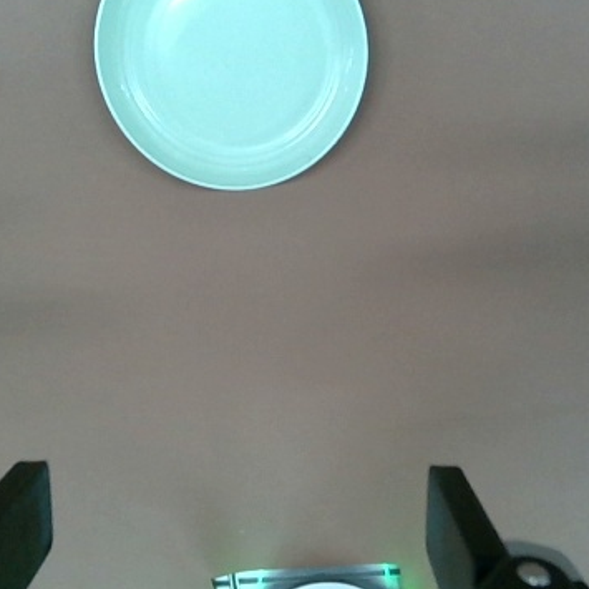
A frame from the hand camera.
sideways move needed to align with the blue plate seen at (x=234, y=37), in centimeters?

2.6 to the left

From the camera's perspective on the wrist, up or down to point at the blue plate seen at (x=234, y=37)?

up

Estimate the distance between the camera and the blue plate seen at (x=234, y=37). (in centimeters) Number only.

48.1

